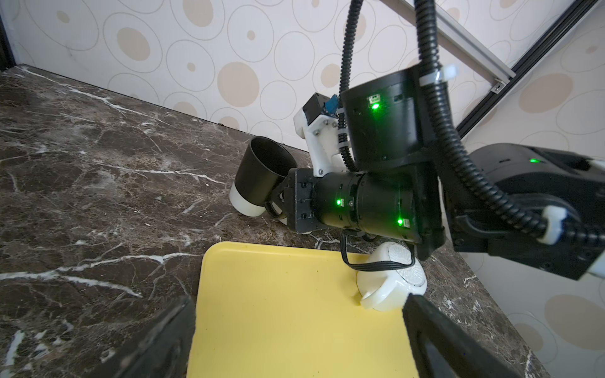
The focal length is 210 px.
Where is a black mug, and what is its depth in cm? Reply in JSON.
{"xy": [274, 162], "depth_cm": 36.8}
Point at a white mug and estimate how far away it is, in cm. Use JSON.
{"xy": [385, 288], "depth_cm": 31.7}
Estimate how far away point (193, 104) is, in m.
0.56
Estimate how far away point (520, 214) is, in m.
0.12
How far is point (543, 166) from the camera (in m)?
0.13
